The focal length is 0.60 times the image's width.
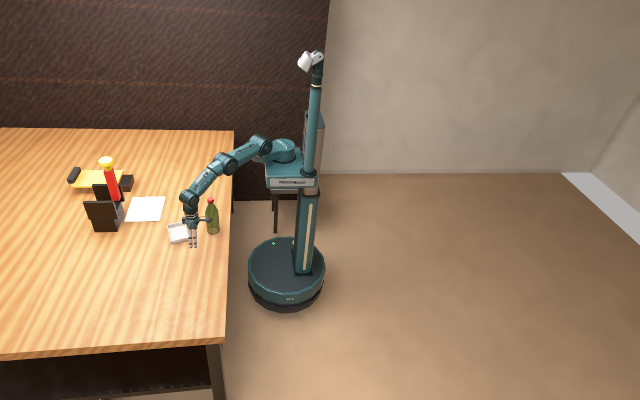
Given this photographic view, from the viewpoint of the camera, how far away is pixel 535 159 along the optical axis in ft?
13.94

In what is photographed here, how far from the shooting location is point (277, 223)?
3.13m

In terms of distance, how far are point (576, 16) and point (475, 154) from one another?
144.2cm

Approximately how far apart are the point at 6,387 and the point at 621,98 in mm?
5324

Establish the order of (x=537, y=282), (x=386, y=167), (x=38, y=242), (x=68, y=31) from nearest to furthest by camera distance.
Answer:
(x=38, y=242) < (x=68, y=31) < (x=537, y=282) < (x=386, y=167)

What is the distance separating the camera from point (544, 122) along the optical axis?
3953 mm

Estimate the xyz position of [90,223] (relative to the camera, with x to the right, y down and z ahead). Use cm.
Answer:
(-120.4, 12.3, 203.6)

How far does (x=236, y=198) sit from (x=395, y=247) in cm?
144.6

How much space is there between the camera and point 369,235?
10.776 feet

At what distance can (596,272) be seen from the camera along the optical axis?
3.20m

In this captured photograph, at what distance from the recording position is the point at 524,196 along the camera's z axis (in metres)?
3.98

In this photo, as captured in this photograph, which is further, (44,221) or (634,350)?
(634,350)

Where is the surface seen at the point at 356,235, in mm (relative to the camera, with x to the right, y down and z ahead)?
(308, 299, 3269)

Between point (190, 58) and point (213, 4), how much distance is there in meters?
0.39

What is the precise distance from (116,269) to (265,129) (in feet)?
5.31

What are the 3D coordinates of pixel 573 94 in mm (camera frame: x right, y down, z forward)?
(2479, -1032, 3794)

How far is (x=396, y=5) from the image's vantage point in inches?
119.40

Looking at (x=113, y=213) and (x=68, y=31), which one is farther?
(x=68, y=31)

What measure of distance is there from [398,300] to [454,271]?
0.59 meters

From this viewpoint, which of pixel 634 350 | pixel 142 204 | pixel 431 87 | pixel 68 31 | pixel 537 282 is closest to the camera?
pixel 142 204

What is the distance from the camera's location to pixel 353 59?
3250 millimetres

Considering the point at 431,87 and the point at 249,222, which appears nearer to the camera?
the point at 249,222

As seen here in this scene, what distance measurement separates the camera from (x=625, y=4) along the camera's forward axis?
3.30 metres
